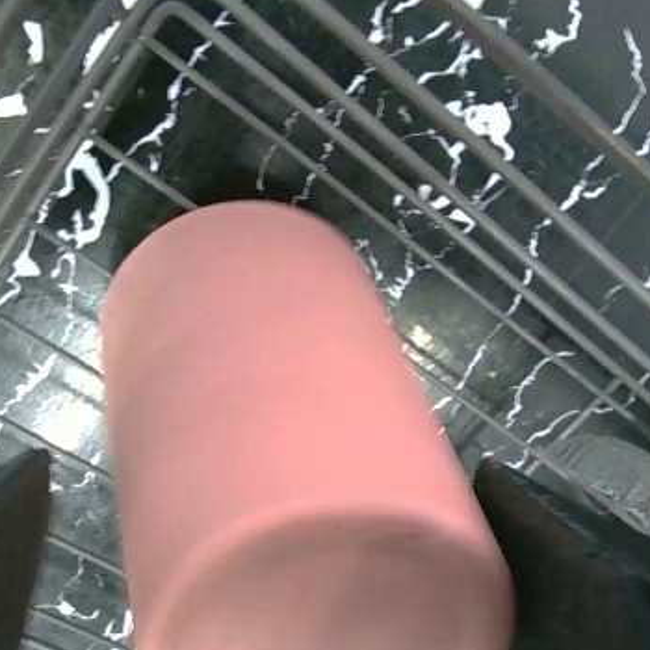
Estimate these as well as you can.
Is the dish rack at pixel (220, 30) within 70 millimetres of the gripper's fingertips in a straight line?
No.
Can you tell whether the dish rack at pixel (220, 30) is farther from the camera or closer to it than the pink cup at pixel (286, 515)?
Farther.
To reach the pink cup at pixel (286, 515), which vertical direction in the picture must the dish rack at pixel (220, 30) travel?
Down.
